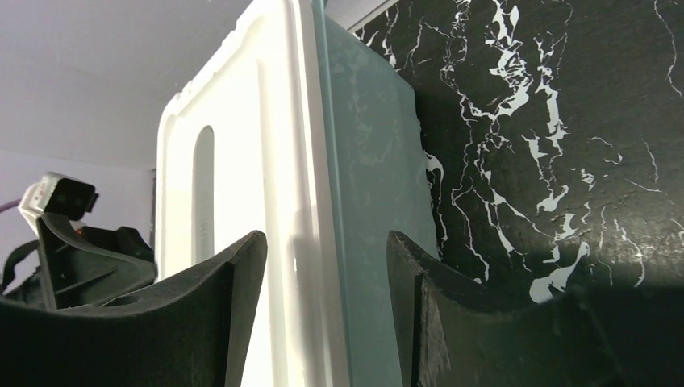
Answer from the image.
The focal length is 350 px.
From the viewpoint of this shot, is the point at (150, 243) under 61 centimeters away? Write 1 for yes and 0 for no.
0
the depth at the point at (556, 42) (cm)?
23.8
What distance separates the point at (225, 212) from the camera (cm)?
22.0
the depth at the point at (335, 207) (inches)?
6.7
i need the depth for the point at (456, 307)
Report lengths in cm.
6.6
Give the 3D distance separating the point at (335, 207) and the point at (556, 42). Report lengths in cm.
20.0
